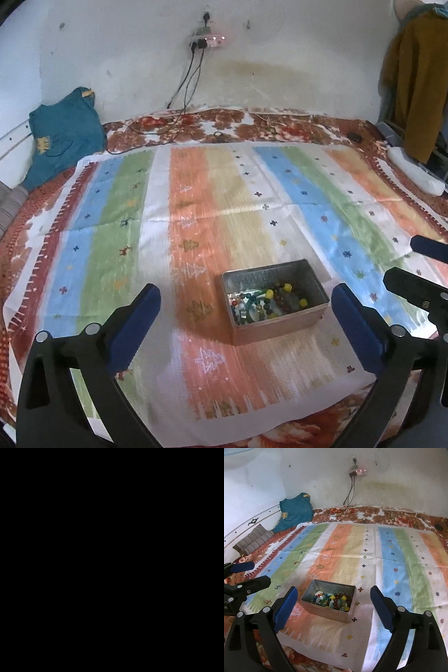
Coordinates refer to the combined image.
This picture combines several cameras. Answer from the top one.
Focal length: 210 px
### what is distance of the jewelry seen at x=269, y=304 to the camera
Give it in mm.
307 millimeters

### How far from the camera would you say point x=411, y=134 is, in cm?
70.5 centimeters

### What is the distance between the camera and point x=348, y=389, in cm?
18.9 centimeters

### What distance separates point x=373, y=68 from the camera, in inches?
31.3 inches

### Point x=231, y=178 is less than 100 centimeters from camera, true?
yes

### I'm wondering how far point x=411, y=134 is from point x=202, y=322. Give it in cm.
124.9 centimeters

